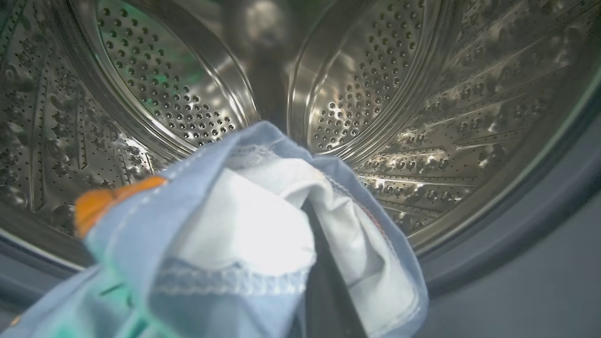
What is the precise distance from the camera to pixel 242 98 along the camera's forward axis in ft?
1.025

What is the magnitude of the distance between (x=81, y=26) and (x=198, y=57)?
0.116 metres

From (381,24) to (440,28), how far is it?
0.212 feet

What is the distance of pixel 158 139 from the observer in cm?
30.1

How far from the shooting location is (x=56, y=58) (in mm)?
210

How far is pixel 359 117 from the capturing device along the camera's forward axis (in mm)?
328

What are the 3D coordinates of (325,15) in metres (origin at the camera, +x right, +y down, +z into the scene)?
(0.031, -0.171, 0.265)

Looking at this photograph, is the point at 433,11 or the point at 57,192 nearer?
the point at 57,192

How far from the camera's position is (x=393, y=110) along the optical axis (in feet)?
0.997

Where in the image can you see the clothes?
(244, 234)

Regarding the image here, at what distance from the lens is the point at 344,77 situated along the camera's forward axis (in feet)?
1.014

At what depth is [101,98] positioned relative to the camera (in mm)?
251

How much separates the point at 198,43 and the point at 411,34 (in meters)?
0.251

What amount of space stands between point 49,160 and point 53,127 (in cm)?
3.2

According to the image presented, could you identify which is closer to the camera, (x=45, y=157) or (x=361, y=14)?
(x=45, y=157)

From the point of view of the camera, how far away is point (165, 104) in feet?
0.970

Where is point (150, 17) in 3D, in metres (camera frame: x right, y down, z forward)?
(-0.163, -0.161, 0.247)
